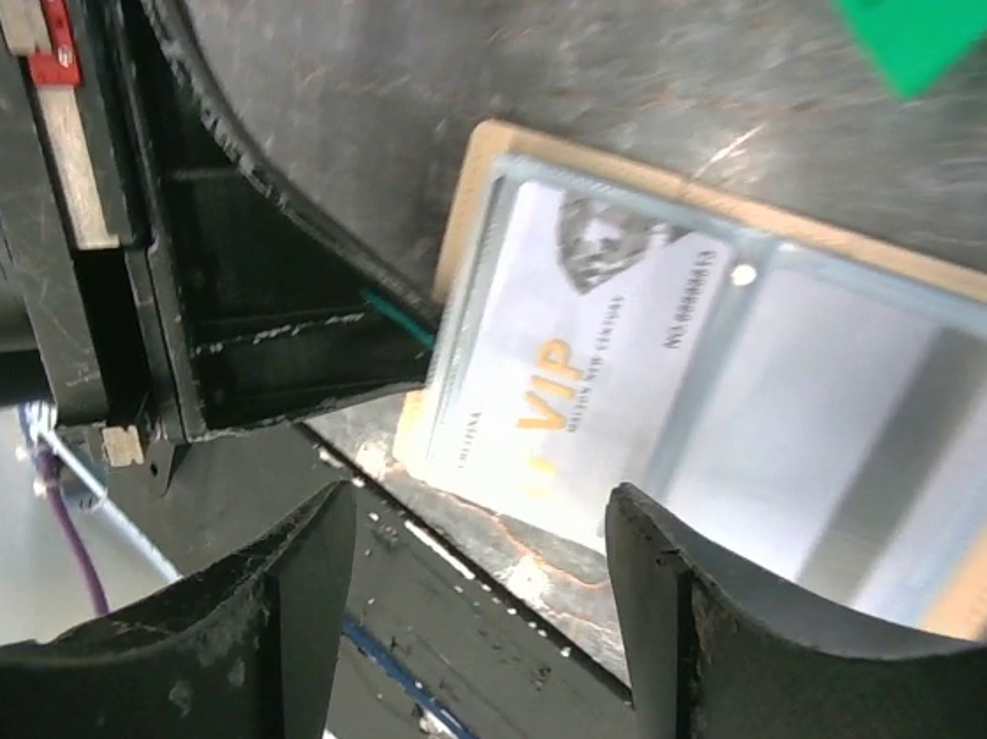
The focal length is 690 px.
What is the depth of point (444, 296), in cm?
20.5
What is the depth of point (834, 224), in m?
0.155
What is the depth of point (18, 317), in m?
0.145
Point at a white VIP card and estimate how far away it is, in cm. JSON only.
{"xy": [590, 322], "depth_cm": 17.6}
